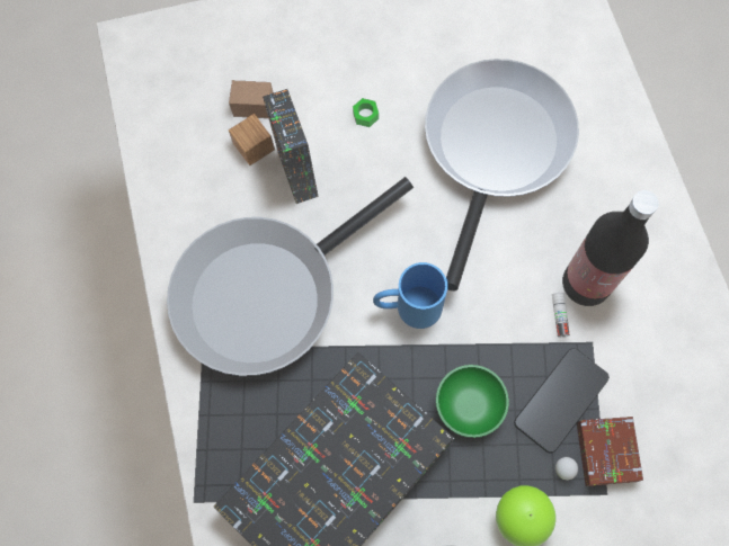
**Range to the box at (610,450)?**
Around 113 centimeters

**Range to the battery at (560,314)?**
Around 120 centimeters

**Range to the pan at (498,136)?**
Around 132 centimeters

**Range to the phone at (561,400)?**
Around 117 centimeters

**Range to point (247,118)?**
Around 129 centimeters

